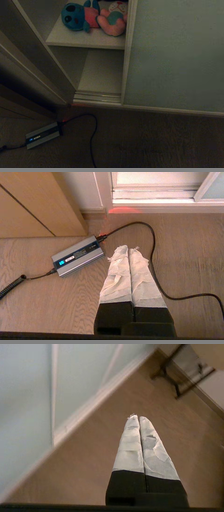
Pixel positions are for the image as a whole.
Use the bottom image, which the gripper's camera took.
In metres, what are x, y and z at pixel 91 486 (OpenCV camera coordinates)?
(-0.112, 0.329, 0.855)

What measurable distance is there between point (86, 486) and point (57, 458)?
229 mm

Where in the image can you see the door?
(9, 390)

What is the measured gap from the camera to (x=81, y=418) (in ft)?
3.29

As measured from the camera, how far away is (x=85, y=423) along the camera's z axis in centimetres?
102.5

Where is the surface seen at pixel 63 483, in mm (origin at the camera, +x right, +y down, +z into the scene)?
(-257, 294, 816)

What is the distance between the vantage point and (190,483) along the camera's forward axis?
1068mm

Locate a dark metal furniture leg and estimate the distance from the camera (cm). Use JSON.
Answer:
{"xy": [177, 392], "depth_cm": 142.6}

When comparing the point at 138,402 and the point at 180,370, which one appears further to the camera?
the point at 180,370

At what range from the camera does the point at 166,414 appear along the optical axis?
128.4 centimetres

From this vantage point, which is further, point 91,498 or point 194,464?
point 194,464

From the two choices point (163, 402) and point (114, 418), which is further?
point (163, 402)

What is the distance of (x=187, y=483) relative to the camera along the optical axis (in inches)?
41.72

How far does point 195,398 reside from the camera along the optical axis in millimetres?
1534

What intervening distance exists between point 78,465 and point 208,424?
4.207 feet

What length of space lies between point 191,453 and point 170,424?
0.974 feet

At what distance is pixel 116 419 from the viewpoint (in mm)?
1125

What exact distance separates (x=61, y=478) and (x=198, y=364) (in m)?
1.47

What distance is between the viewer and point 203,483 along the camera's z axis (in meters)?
1.10
